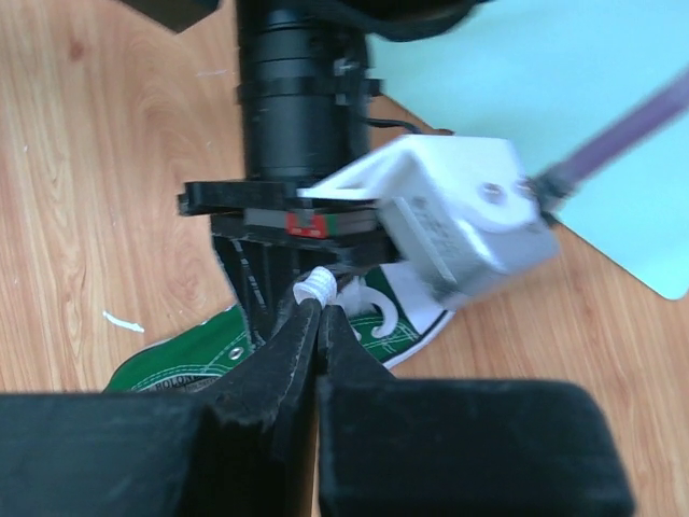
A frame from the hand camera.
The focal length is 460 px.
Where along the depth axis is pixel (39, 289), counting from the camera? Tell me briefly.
Relative to the camera, pixel (39, 289) sits at a depth of 0.336 m.
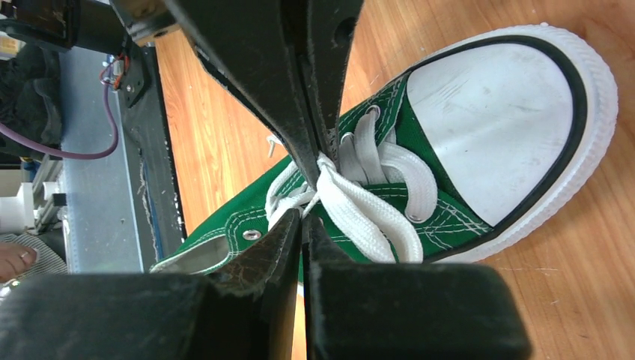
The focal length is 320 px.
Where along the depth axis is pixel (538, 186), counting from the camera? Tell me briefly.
Relative to the camera, pixel (538, 186) sits at a depth of 0.111 m.
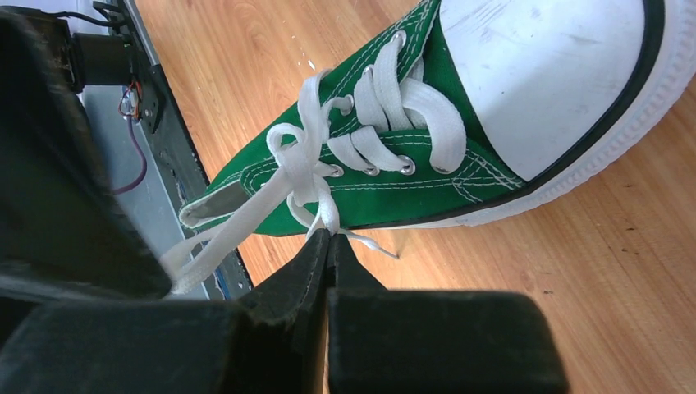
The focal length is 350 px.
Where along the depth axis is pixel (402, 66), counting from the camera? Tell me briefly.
Relative to the camera, pixel (402, 66) sits at a depth of 0.125 m.
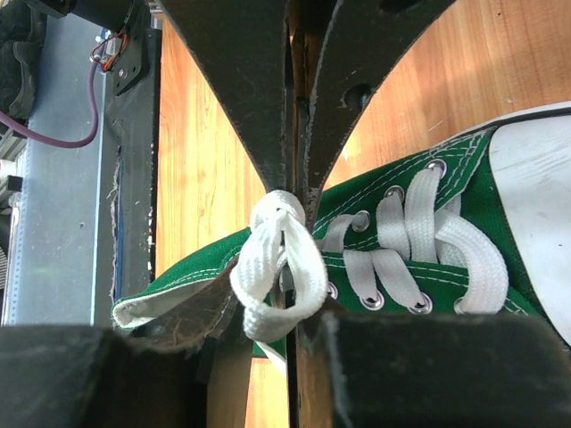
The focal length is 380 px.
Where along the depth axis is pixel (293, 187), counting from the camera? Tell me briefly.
Relative to the camera, pixel (293, 187) sits at a depth of 0.123 m.
